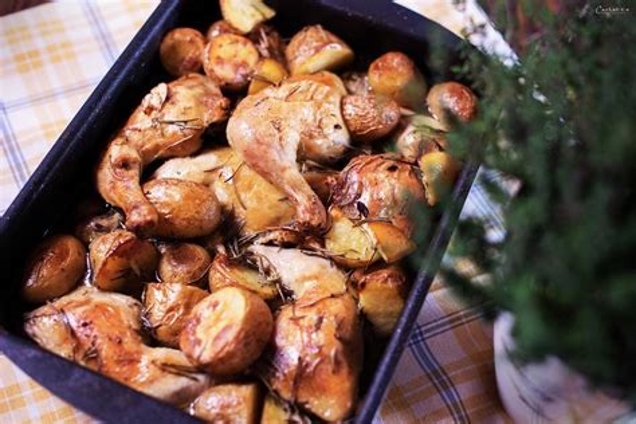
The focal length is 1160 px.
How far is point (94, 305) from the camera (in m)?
0.77
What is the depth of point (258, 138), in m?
0.83
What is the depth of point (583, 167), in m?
0.65
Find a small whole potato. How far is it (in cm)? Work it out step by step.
Location: (227, 330)
Opposite edges: (189, 358), (265, 302)
Size in pixels = √((265 − 189)² + (358 − 302)²) = 94 px
Actual size ≈ 5.9 cm
Depth = focal length × actual size ÷ size in pixels = 1160 × 5.9 ÷ 94 = 72.8 cm
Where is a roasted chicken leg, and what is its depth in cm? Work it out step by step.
Location: (157, 140)
Opposite edges: (112, 203), (205, 77)
Size in pixels = √((205 − 112)² + (203 − 77)²) = 157 px
Actual size ≈ 11.7 cm
Depth = focal length × actual size ÷ size in pixels = 1160 × 11.7 ÷ 157 = 86.4 cm
